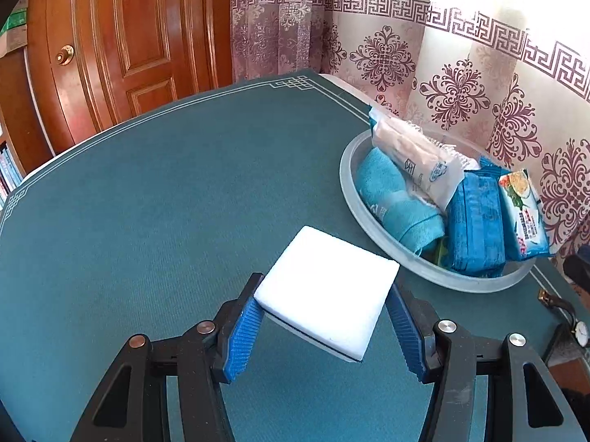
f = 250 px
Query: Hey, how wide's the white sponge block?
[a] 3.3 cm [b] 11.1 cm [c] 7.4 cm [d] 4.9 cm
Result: d
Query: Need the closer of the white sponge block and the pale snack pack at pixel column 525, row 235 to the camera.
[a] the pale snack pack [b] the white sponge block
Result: b
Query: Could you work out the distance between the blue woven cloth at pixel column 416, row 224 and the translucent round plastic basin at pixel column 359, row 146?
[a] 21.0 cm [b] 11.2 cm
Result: b
